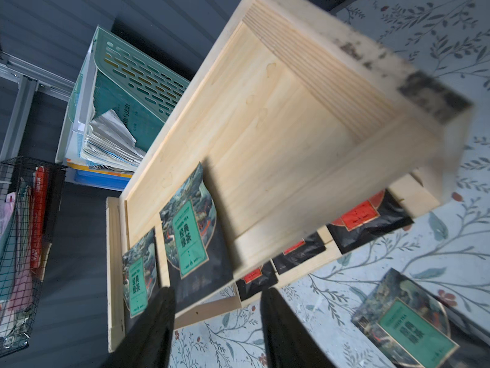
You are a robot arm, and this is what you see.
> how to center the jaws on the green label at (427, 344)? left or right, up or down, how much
Right 206 mm; down 139 mm.
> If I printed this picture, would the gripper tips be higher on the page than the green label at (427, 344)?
Yes.
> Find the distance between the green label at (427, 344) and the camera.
205 mm.
